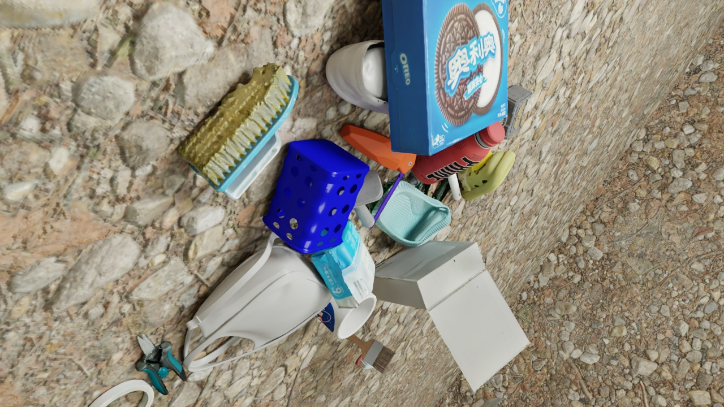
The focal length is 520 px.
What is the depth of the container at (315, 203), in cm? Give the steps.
Edges: (334, 143), (293, 250)
Actual span parallel to the image plane: about 14.3 cm
Span in pixels = sqrt((334 - 293)^2 + (250 - 143)^2) = 115 px
Depth = focal length * actual span / span in pixels = 520 * 14.3 / 115 = 64.7 cm
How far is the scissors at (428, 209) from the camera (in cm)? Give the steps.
Edges: (419, 182), (419, 245)
Actual span parallel to the image plane: about 12.9 cm
Span in pixels = 245 - 182 = 63 px
Depth = focal length * actual span / span in pixels = 520 * 12.9 / 63 = 106.5 cm
